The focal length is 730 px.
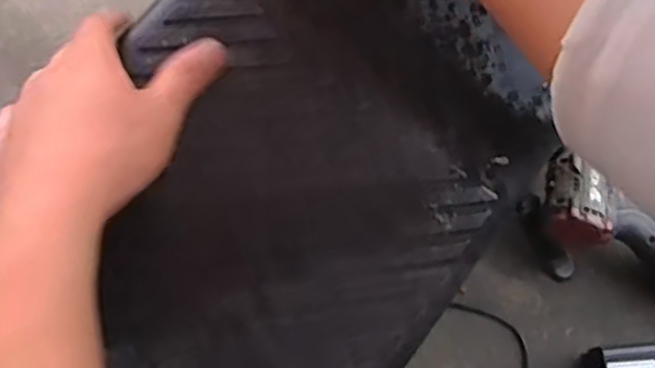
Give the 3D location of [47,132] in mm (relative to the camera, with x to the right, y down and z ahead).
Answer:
(-125, -24, 337)

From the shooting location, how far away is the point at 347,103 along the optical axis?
0.418 metres

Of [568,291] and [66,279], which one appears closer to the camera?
[66,279]

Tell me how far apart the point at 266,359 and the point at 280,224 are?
0.236 ft

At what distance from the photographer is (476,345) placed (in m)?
0.692

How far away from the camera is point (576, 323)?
2.264 feet

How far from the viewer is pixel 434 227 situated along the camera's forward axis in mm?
428

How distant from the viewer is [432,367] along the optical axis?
68.7 centimetres

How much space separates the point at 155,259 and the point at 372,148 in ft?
0.432

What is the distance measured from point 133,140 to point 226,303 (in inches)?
4.39

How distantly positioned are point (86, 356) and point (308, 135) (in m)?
0.169

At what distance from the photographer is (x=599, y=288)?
27.11 inches

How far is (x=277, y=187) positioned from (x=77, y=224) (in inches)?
5.02

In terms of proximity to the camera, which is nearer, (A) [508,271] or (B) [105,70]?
(B) [105,70]

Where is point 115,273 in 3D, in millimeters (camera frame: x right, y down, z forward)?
(-109, 45, 397)

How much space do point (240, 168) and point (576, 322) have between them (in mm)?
420

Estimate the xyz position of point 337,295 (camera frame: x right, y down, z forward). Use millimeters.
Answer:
(7, 60, 416)

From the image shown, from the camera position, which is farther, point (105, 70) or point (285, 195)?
point (285, 195)

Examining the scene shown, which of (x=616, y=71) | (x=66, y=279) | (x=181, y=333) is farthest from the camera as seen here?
(x=181, y=333)

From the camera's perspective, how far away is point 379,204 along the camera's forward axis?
0.422 m

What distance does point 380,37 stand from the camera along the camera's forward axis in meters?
0.413

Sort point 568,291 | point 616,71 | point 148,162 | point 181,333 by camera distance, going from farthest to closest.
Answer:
point 568,291
point 181,333
point 148,162
point 616,71

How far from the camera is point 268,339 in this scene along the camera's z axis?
0.410 metres
